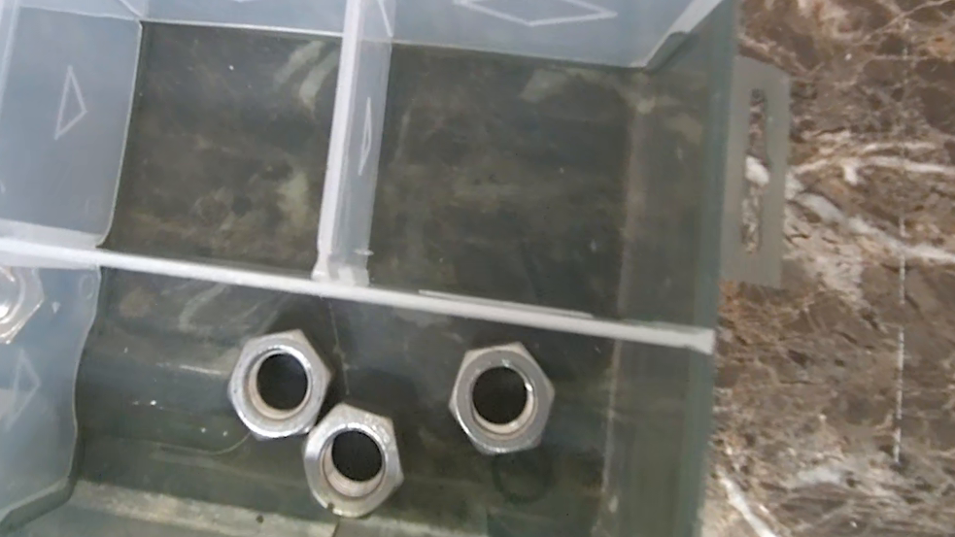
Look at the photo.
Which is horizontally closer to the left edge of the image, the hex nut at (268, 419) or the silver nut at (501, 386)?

the hex nut

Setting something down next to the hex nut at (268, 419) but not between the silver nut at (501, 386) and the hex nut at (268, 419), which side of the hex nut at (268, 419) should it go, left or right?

left

